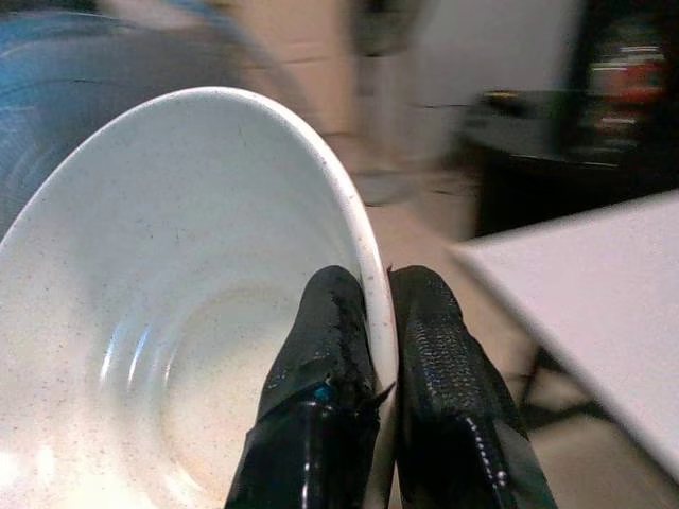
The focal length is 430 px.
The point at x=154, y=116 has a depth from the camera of 4.9 inches.
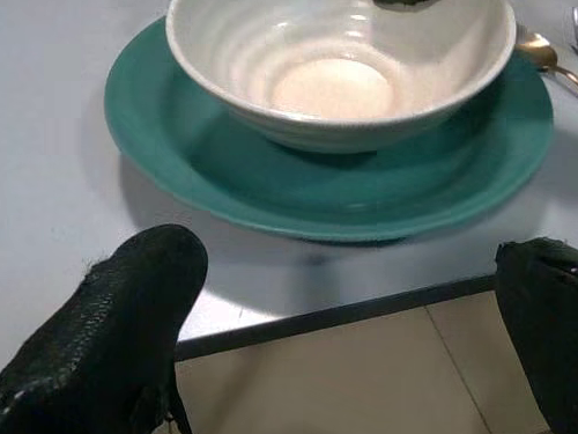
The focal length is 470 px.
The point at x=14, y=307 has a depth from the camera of 7.5 inches.
